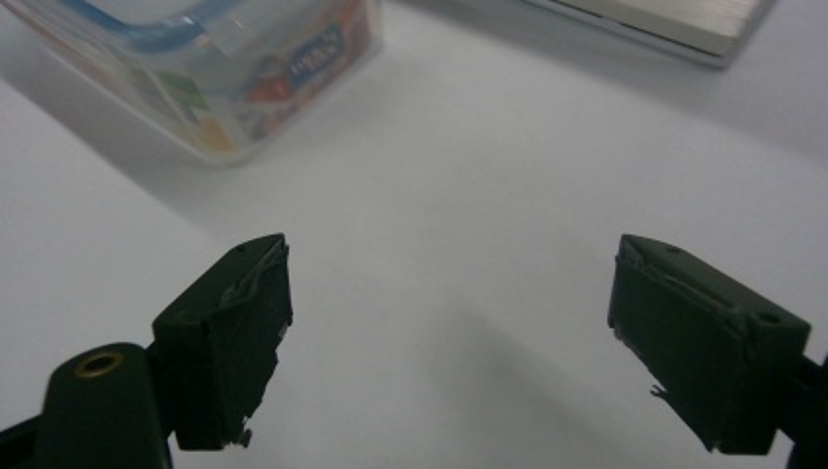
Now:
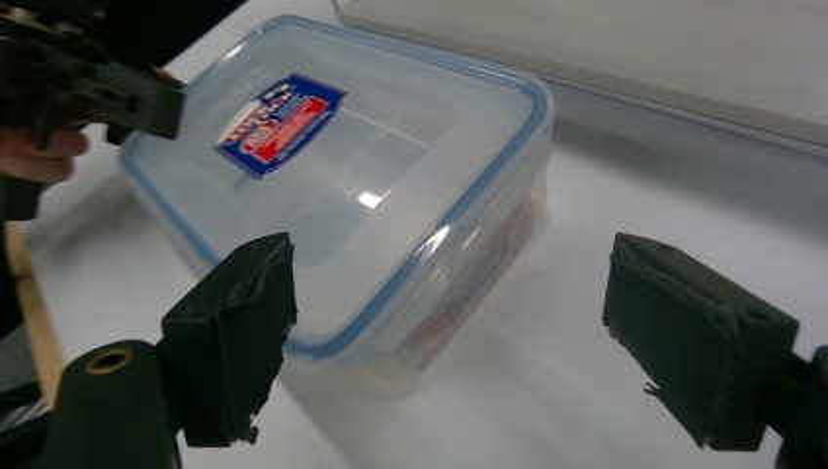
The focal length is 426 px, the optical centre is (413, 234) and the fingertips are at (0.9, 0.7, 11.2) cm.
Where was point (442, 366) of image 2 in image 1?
[282, 146]
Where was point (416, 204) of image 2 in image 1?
out of view
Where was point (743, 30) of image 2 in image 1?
out of view
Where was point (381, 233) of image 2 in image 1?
out of view
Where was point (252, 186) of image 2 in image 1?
out of view
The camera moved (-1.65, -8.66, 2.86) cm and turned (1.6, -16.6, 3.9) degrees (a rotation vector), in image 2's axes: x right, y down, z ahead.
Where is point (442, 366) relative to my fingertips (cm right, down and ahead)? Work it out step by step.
Same point in image 1: (282, 146)
Lens distortion: small
With the camera's turn undone = (282, 146) rotated by (-1.6, 16.6, -3.9) degrees = (405, 167)
Parallax in y = 167 − 366 = -199 px
Pixels from centre = 167 − 234 = -67 px
Depth = (focal length × move down − pixels from centre × move ahead) ÷ parallax = (426 × (-8.66) − (-67) × 2.86) ÷ (-199) = (-3689.16 − (-191.62)) ÷ (-199) = -3497.54 ÷ (-199) = 17.6 cm
Right of the camera = (x − centre x) × depth ÷ focal length = (442 − 413) × 17.6 ÷ 426 = 1.2 cm
Down from the camera = (y − centre y) × depth ÷ focal length = (366 − 234) × 17.6 ÷ 426 = 5.5 cm
From the fingertips = (right, down, depth) − fingertips = (1.2, 5.5, 17.6) − (0.9, 0.7, 11.2) = (0.3, 4.8, 6.4) cm
If I closed now, would that point be between the fingertips? no
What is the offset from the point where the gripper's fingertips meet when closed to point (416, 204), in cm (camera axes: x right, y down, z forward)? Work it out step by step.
Same point in image 1: out of view, so can't triangulate
Depth ≈ 13.6 cm
Right of the camera = (x − centre x) × depth ÷ focal length = (416 − 413) × 13.6 ÷ 426 = 0.1 cm
Down from the camera = (y − centre y) × depth ÷ focal length = (204 − 234) × 13.6 ÷ 426 = -1.0 cm
From the fingertips = (right, down, depth) − fingertips = (0.1, -1.0, 13.6) − (0.9, 0.7, 11.2) = (-0.8, -1.7, 2.4) cm
If I closed now, would that point be between the fingertips? no
